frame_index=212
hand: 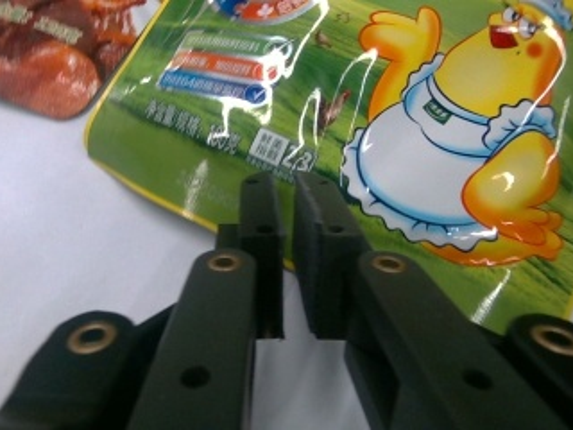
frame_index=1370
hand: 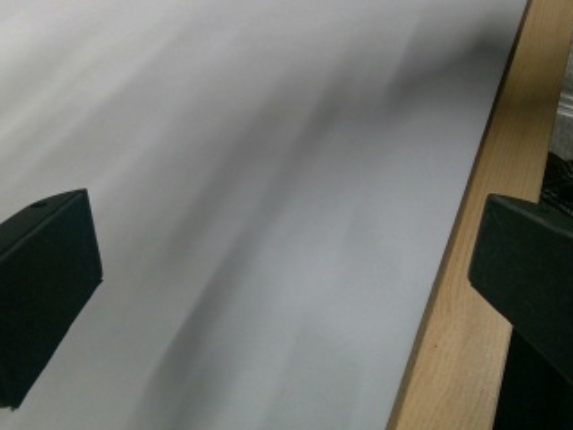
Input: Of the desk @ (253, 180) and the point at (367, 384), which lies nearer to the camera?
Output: The point at (367, 384)
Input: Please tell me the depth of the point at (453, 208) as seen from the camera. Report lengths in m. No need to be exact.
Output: 0.16 meters
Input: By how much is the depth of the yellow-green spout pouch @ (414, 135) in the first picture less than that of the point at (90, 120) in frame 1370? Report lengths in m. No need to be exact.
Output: 0.07 meters
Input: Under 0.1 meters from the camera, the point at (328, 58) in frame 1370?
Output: No
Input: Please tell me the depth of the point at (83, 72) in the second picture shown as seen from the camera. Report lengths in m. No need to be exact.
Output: 0.20 meters
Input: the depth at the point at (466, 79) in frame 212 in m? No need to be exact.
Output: 0.12 meters
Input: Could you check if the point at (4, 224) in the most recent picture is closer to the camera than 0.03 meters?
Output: No
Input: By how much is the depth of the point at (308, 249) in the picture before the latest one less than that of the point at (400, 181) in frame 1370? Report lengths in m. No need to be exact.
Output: 0.08 meters
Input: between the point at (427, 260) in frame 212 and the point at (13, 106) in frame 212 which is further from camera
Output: The point at (13, 106) in frame 212
